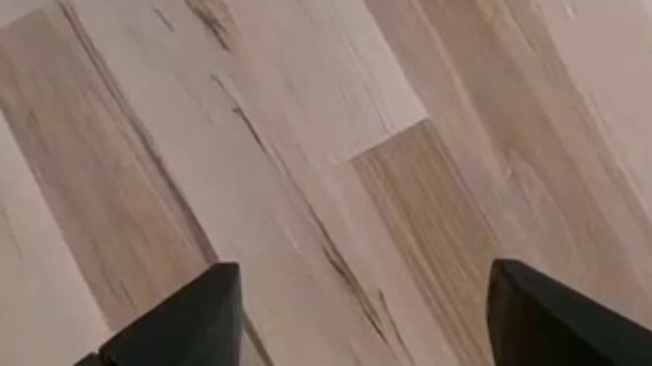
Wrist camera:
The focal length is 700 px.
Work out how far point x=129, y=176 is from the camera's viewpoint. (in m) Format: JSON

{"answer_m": 0.243}

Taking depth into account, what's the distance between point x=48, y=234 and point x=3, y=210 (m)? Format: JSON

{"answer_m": 0.018}

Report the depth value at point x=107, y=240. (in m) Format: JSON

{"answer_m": 0.241}

